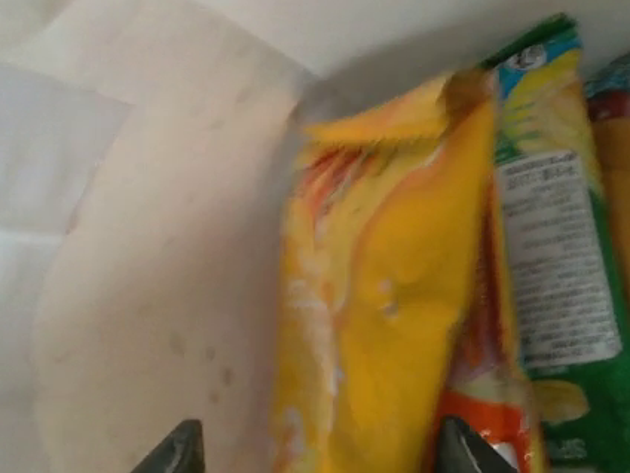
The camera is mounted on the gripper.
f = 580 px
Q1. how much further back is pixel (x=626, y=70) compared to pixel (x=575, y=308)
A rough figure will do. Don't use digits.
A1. forty millimetres

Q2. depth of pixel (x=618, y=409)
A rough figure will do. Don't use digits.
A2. one hundred forty-eight millimetres

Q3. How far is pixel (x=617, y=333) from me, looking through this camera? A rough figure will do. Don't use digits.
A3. one hundred fifty-one millimetres

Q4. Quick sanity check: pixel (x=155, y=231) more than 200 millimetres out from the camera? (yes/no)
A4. no

